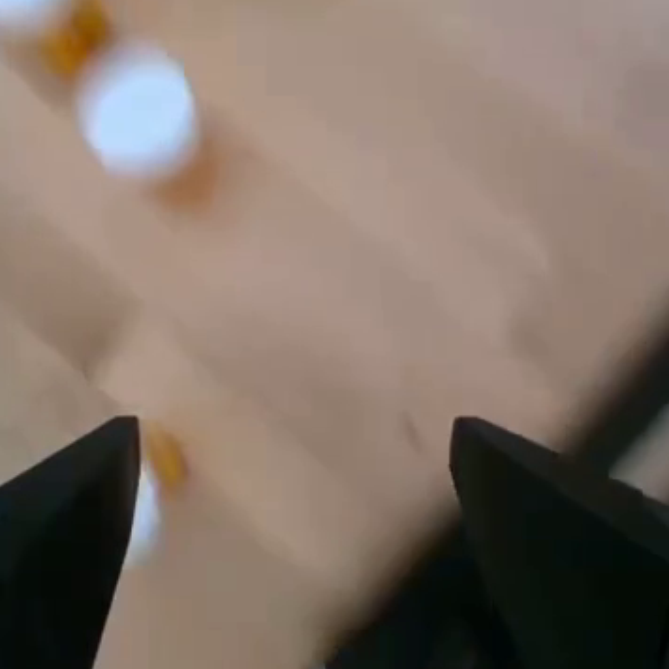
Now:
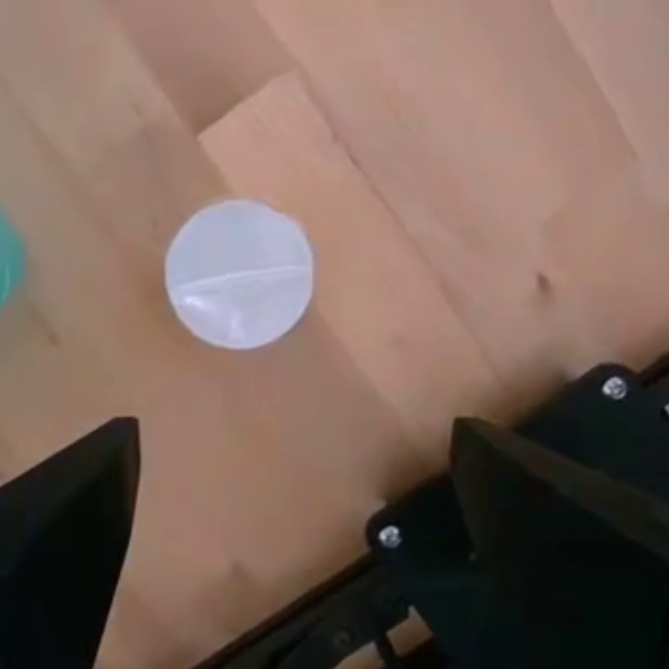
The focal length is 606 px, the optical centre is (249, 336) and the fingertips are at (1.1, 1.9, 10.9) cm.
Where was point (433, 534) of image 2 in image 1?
[387, 656]
